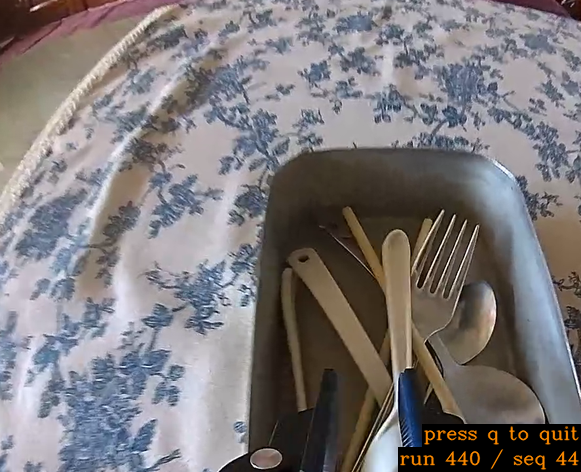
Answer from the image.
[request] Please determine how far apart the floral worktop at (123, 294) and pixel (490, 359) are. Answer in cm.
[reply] 21.1 cm
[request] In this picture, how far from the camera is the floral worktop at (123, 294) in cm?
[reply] 23.0 cm
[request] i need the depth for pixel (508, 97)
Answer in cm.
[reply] 31.8 cm
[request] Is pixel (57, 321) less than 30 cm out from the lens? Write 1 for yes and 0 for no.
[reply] 1
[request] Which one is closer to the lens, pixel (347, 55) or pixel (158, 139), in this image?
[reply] pixel (158, 139)
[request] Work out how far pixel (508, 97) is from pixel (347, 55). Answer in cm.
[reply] 16.3 cm
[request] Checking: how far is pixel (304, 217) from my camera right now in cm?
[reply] 22.0 cm
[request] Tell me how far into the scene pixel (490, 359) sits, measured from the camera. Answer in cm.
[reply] 17.5 cm
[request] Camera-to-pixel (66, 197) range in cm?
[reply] 29.8 cm
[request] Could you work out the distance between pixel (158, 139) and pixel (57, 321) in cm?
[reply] 16.7 cm
